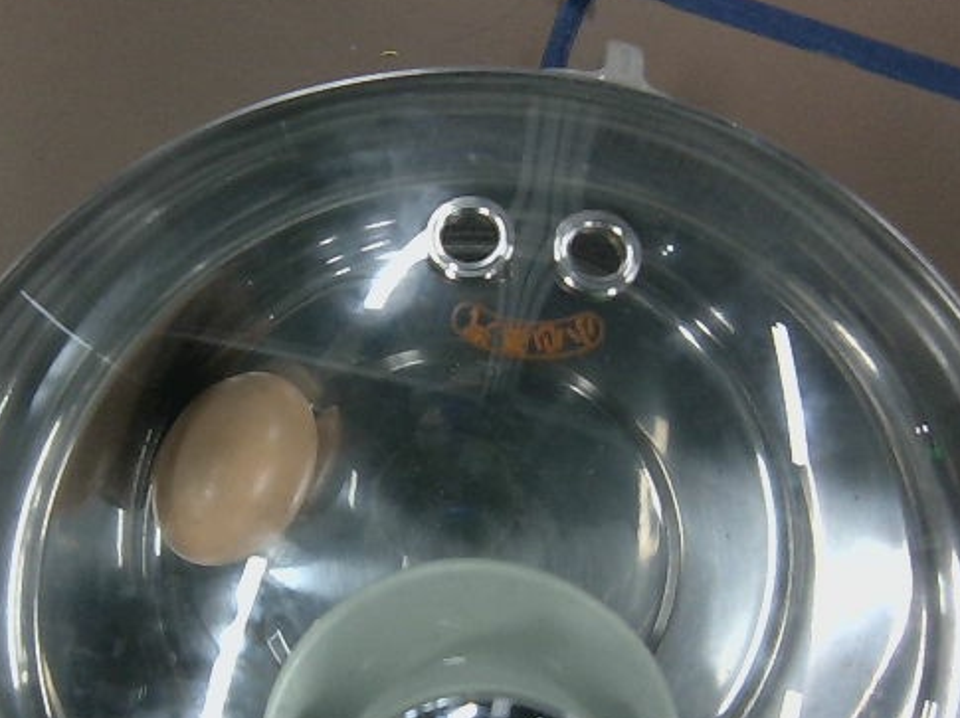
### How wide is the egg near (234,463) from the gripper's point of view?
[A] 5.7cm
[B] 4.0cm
[B] 4.0cm

